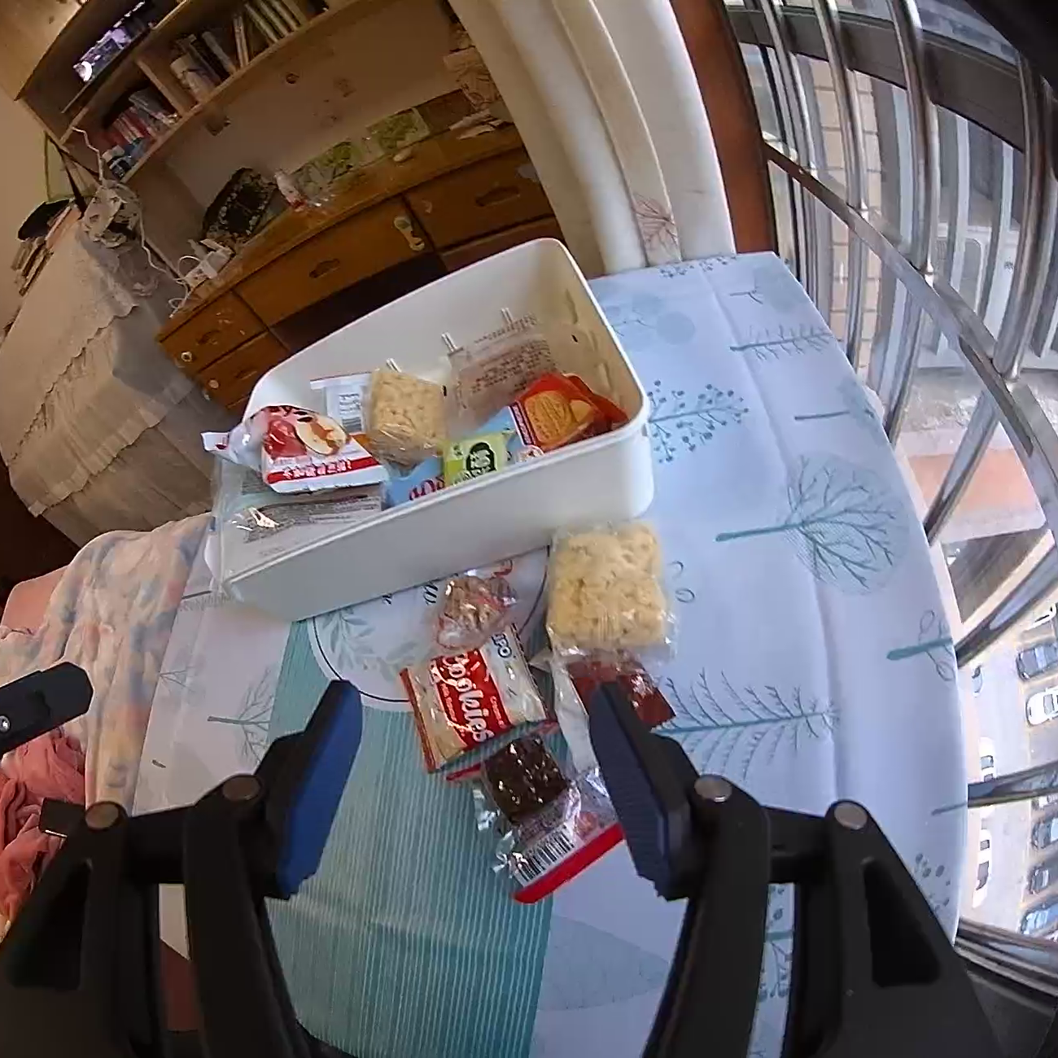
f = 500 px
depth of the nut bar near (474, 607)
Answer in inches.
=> 10.7
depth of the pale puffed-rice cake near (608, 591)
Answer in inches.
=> 9.6
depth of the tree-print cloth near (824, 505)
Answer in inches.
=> 9.7
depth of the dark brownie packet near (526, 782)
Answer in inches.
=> 9.3
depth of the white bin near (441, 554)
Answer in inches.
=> 12.2
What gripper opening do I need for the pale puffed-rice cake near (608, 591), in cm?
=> 6.0
